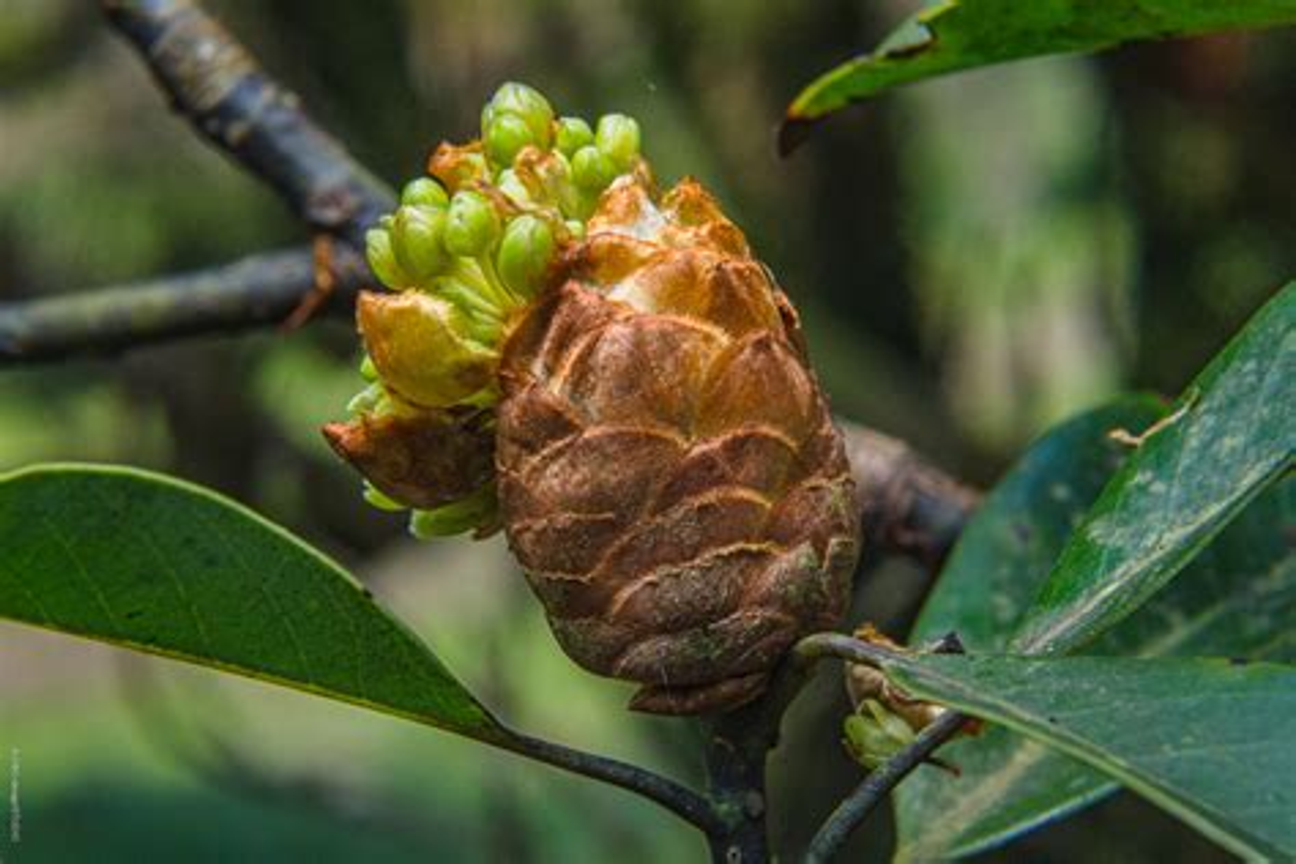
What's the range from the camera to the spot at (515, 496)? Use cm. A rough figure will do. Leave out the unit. 17
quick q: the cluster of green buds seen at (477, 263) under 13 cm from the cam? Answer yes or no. No.
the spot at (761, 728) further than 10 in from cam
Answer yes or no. No.
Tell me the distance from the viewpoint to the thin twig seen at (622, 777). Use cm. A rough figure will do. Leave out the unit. 17
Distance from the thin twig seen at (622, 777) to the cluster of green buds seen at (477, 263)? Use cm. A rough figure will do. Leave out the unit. 3
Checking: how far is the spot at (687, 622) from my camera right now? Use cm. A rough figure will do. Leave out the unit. 17
